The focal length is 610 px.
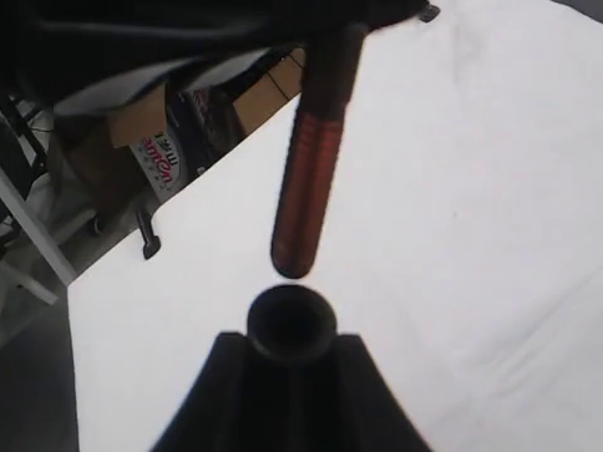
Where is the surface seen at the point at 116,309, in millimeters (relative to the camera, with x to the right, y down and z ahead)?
(-159, 71, 535)

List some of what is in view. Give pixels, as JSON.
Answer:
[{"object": "held sleeve", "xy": [290, 324]}]

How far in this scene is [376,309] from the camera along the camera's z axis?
1.295 ft

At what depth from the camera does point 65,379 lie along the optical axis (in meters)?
0.511

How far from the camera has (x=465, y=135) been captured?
441 millimetres

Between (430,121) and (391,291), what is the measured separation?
5.90 inches

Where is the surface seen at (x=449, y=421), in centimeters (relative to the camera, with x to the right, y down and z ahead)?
(7.6, 10.1, 32.6)

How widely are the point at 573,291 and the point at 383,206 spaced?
0.508ft

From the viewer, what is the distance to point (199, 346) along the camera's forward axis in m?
0.462

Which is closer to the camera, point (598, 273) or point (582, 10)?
point (598, 273)

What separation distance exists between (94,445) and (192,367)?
0.292ft

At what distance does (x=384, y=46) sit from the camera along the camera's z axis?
557mm

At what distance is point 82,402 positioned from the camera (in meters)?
0.484

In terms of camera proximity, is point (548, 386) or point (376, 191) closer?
point (548, 386)

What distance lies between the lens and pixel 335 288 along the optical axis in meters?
0.425

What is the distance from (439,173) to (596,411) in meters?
0.194

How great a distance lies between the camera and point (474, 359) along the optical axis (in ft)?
1.100
